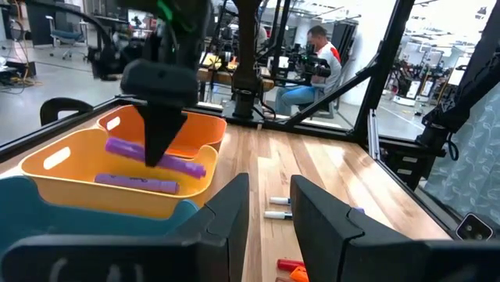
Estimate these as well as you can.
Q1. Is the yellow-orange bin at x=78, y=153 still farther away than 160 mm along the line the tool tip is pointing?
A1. yes

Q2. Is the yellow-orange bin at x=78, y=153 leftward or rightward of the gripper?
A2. left

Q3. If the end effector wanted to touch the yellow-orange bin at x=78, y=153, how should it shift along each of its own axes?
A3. 267 mm to the left, 85 mm down and 244 mm forward

